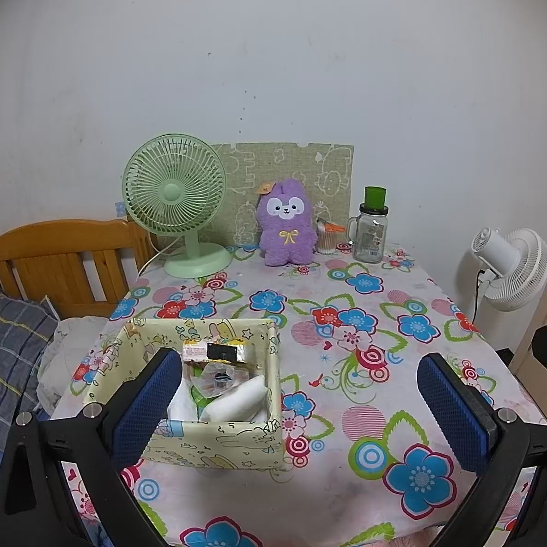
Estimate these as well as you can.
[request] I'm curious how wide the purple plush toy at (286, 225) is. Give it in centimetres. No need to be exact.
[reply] 13
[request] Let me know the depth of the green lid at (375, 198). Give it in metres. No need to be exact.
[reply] 0.64
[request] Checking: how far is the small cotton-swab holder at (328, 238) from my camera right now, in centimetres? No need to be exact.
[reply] 73
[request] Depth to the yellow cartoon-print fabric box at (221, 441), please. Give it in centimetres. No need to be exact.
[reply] 21
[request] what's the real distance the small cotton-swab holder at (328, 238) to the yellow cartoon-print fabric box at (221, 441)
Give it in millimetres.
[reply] 586
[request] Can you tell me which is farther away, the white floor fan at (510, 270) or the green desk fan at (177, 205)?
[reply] white floor fan
